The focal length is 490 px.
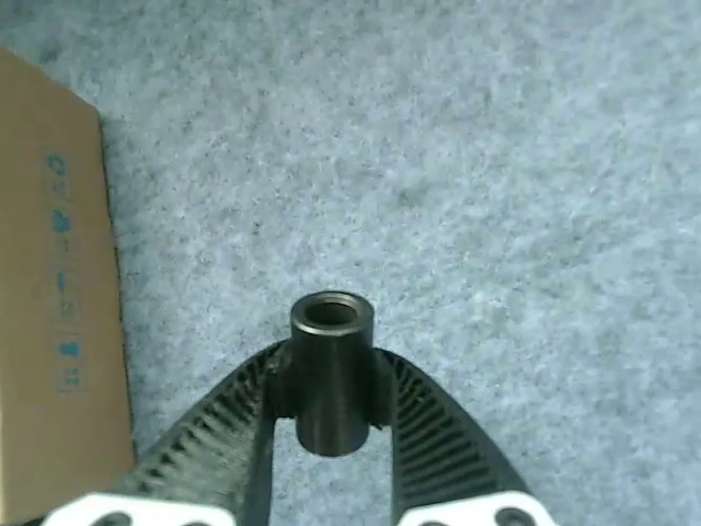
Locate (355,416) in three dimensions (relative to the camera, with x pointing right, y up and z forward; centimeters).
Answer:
(-0.2, -3.5, 11.3)

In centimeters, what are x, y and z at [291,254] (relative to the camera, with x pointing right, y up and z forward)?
(-2.5, 0.3, 17.2)

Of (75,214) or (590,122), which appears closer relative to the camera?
(590,122)

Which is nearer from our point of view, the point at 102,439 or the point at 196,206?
the point at 102,439

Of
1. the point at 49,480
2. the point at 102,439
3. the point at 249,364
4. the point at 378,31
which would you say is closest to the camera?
the point at 249,364

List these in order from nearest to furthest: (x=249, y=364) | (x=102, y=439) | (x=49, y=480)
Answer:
(x=249, y=364), (x=49, y=480), (x=102, y=439)

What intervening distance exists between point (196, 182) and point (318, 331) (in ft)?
0.365

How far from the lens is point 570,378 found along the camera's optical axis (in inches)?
5.53

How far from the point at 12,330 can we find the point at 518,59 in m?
0.175

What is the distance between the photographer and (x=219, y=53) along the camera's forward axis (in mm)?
199

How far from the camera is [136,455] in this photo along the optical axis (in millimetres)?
174

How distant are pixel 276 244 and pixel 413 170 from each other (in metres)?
0.054

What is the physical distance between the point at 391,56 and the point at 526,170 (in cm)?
6.5

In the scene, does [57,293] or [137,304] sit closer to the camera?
[57,293]

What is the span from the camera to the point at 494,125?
16.2 centimetres

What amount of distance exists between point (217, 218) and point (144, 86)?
7.2cm

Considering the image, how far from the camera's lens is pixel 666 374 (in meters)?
0.134

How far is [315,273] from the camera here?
168 millimetres

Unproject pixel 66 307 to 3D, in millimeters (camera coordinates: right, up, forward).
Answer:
(-95, -14, 158)

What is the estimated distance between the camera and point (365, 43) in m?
0.182

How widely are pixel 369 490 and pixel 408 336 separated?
0.047 m

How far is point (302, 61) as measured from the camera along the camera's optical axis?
0.187 meters

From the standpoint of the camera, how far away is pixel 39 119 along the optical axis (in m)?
0.176
